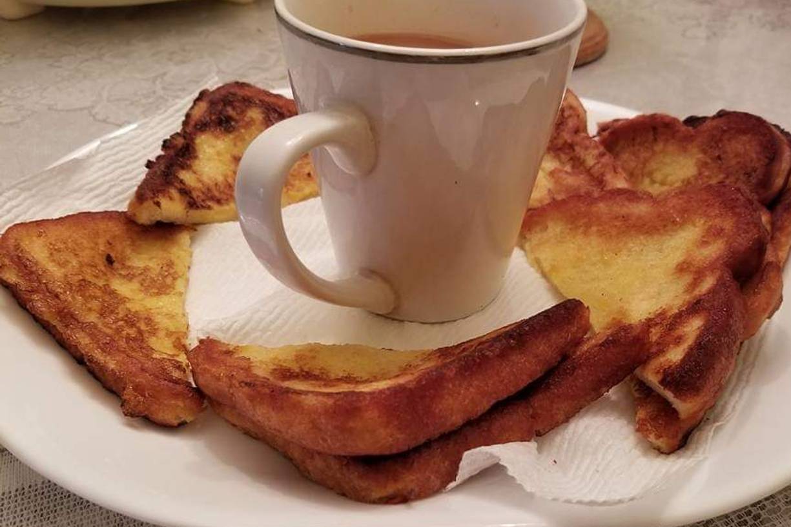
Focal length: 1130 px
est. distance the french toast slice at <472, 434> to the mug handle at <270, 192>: 3.7 inches.
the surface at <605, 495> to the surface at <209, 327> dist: 5.9 inches.
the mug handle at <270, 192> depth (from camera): 13.0 inches.
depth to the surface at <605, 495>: 12.7 inches.
